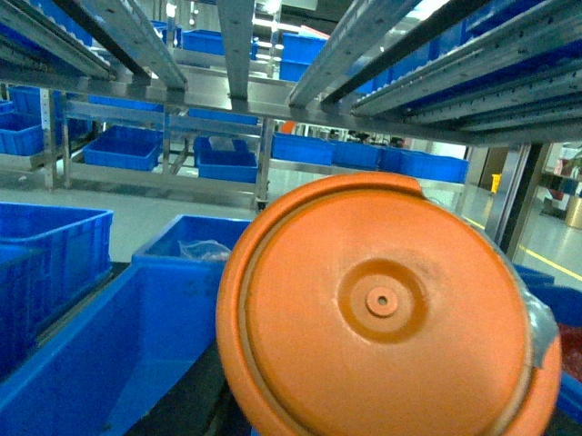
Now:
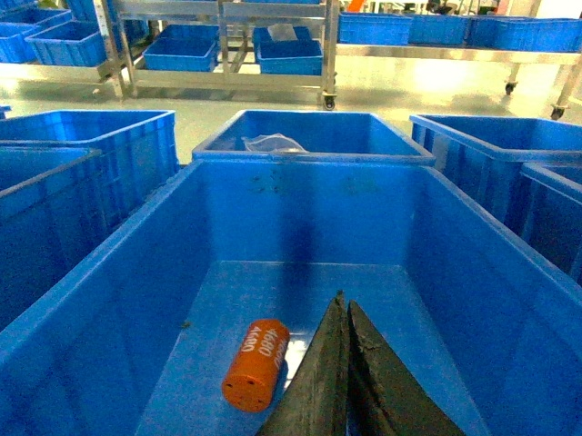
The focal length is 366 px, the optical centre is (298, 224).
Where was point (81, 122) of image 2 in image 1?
[11, 215]
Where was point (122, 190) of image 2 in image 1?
[50, 286]
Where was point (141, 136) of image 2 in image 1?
[78, 235]
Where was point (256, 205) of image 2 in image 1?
[188, 307]
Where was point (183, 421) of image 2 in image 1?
out of view
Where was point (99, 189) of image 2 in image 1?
[30, 287]
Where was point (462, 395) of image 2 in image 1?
out of view
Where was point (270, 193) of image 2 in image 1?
[201, 296]
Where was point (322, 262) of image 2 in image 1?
hidden
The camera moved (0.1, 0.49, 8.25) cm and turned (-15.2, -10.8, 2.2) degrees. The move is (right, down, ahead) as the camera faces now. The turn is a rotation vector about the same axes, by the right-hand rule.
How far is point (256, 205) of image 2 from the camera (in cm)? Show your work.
Same point in image 1: (188, 307)
Lens distortion: small
Corrected for the turn = (188, 307) rotated by (15.2, 10.8, -2.2) degrees = (263, 210)
Parallax in x = 263 - 256 = 7 px, too small to triangulate
Depth ~ 51.3 cm
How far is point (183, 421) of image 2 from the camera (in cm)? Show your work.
Same point in image 1: out of view, so can't triangulate
Depth ~ 31.3 cm
